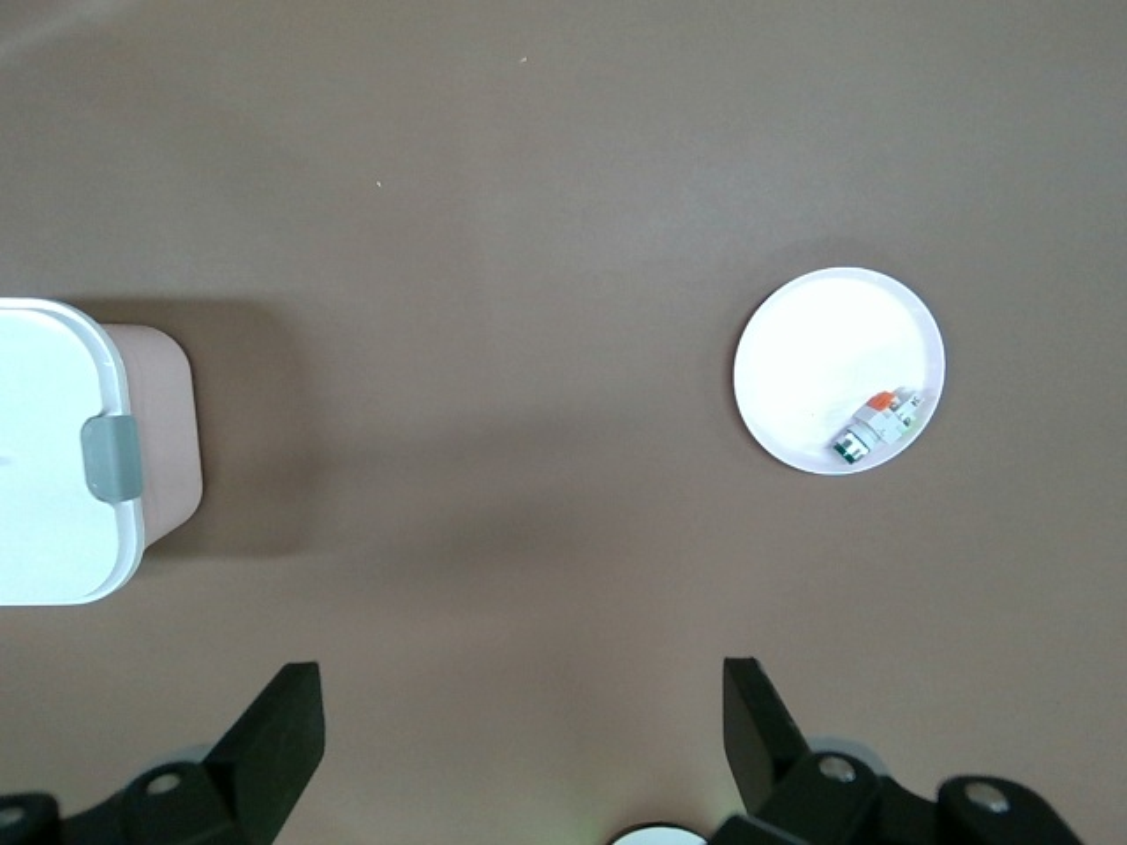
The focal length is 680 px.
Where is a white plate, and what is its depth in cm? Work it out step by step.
Pixel: (842, 335)
Opposite edges: (735, 371), (944, 371)
Apparent size = 944 − 735 = 209 px
Real size ≈ 18.5 cm
Depth = focal length × real size ÷ apparent size = 680 × 18.5 ÷ 209 = 60.2 cm
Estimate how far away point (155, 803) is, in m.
0.10
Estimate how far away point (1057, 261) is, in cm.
59.4
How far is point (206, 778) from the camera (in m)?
0.11
